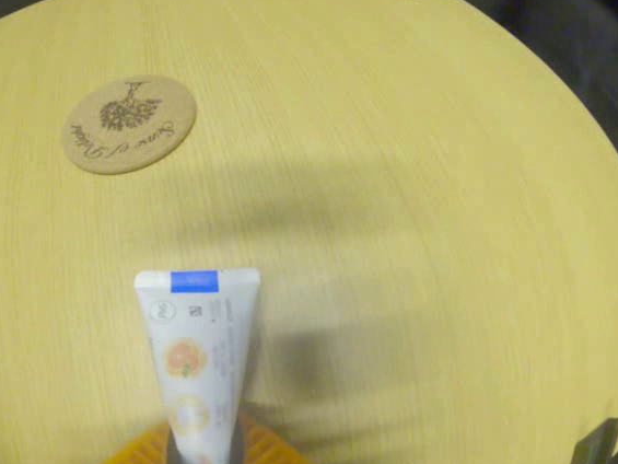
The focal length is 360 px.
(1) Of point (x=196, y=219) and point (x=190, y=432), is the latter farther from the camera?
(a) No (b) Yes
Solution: a
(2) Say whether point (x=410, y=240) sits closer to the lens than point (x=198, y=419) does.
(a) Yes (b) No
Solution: b
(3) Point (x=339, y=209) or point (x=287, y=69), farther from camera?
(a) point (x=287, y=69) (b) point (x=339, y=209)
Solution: a
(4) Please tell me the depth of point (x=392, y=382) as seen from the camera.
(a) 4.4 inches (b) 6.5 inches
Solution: b
